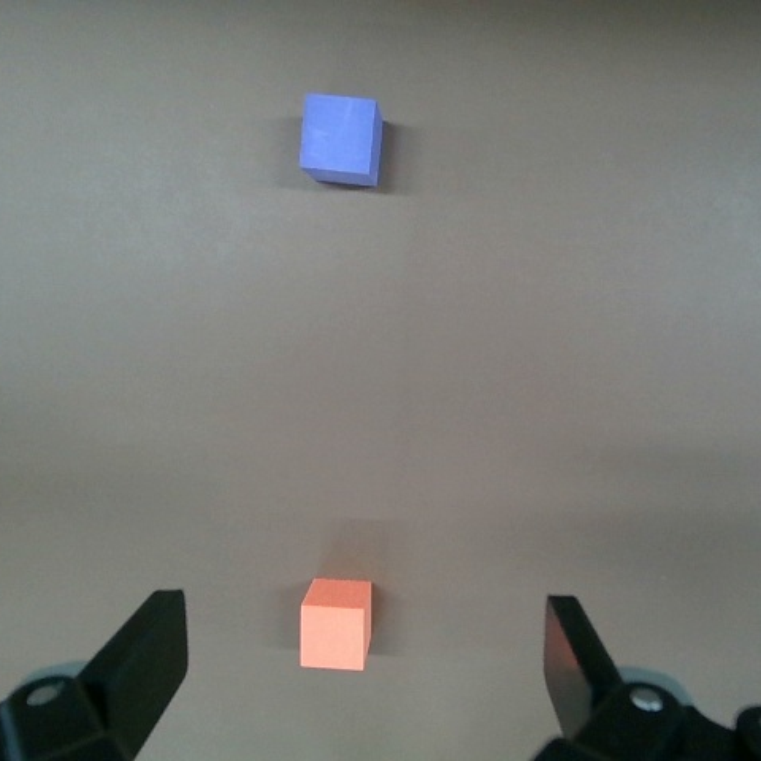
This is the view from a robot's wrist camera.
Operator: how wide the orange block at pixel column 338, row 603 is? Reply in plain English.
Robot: The real-world width of the orange block at pixel column 338, row 603 is close to 2.5 inches.
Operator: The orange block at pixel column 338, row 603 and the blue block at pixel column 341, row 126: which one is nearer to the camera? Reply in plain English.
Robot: In the depth comparison of the orange block at pixel column 338, row 603 and the blue block at pixel column 341, row 126, the closer one is the blue block.
